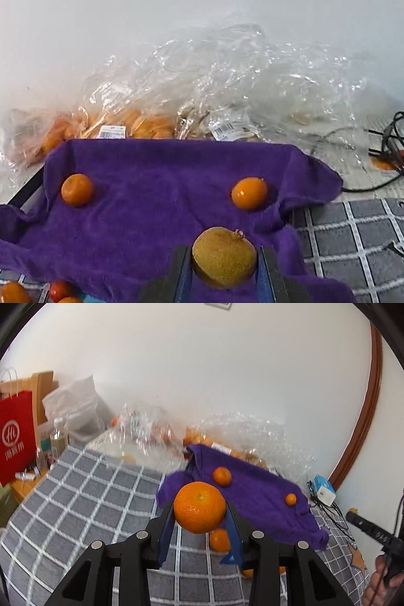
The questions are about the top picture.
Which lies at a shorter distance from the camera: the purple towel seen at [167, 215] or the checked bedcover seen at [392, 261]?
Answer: checked bedcover
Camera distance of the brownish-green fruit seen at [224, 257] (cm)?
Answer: 10.7
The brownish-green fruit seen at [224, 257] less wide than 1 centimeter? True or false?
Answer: false
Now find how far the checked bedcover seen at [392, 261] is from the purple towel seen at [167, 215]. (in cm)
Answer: 22.3
